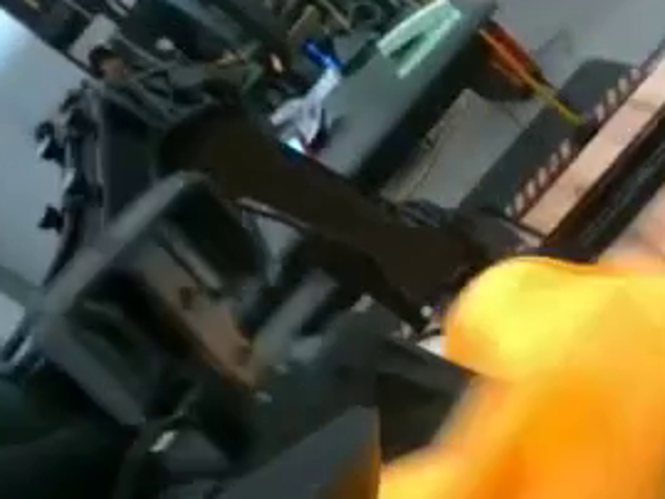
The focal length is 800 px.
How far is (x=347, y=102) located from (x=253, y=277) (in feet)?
3.715

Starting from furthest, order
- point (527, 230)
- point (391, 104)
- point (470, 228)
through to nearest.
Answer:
point (391, 104) → point (527, 230) → point (470, 228)

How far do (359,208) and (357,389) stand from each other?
0.442 m

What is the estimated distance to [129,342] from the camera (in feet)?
0.625

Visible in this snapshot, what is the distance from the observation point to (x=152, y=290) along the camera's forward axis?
192 mm

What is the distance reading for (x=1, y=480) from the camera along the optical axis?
0.761 ft

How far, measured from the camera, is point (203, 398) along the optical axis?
7.57 inches

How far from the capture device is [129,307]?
7.54 inches

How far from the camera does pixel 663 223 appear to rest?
0.687 m

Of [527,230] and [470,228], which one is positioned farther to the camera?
[527,230]

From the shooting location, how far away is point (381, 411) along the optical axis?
0.208 metres

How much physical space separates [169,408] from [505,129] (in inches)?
123.97

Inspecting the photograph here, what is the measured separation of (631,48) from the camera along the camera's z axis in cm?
294.8

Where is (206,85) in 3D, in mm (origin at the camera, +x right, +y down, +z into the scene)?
(-72, -97, 504)

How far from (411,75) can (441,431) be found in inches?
38.16

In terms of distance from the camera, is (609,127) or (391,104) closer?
(609,127)

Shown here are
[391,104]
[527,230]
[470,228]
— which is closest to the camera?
[470,228]

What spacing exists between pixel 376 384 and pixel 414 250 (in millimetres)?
486

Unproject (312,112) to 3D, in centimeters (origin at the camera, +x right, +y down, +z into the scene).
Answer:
(-2.7, -23.4, 142.5)

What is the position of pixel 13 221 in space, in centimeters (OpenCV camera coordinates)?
(-196.9, -16.4, 548.0)

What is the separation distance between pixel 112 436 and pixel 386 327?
0.097m

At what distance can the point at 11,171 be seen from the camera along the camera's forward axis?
5.405 meters
